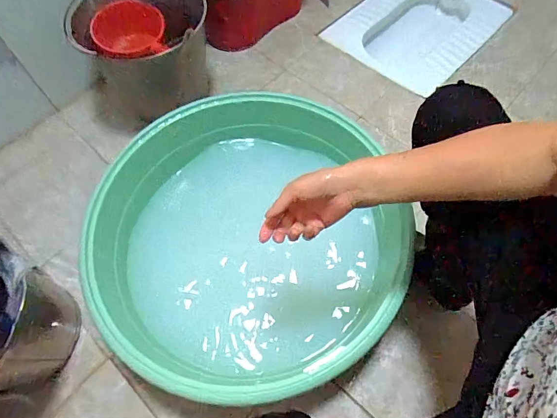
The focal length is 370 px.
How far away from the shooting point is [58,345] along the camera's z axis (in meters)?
0.806

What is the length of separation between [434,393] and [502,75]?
110.5cm

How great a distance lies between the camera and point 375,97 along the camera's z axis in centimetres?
114.8

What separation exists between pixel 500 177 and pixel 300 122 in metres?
0.581

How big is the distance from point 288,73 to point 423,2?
25.97 inches

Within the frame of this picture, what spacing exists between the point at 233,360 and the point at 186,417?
17.8 cm

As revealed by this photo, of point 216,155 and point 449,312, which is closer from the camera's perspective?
point 449,312

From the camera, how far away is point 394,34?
52.91 inches

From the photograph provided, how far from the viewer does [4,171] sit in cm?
102.4

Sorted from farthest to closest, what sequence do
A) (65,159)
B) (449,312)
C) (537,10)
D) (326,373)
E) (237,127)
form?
(537,10)
(65,159)
(237,127)
(449,312)
(326,373)

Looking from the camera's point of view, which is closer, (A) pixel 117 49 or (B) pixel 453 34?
(A) pixel 117 49

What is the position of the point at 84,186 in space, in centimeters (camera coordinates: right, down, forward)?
(-55.9, -6.5, 107.5)

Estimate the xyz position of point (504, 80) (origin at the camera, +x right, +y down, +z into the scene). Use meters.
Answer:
(0.797, -0.453, 1.305)

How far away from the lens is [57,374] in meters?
0.789

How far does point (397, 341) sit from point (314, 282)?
21.9cm

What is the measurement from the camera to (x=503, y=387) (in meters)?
0.410

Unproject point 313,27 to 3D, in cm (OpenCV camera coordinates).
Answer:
(13.6, -70.5, 143.9)

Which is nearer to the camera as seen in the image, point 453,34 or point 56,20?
point 56,20

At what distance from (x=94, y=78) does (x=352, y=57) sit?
2.732 ft

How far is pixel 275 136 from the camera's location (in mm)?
980

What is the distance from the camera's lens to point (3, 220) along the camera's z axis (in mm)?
1004

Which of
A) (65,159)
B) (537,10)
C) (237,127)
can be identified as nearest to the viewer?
(237,127)

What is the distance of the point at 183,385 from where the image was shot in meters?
0.613
